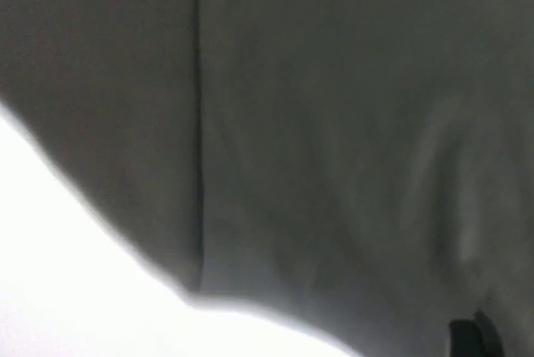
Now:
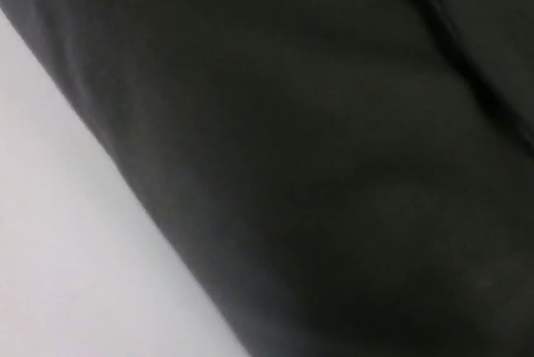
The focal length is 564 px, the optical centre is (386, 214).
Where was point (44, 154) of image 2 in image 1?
out of view
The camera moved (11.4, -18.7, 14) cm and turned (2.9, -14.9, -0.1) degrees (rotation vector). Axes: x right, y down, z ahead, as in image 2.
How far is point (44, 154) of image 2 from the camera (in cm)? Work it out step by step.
In image 1: out of view, so can't triangulate
Estimated depth ≈ 21.4 cm
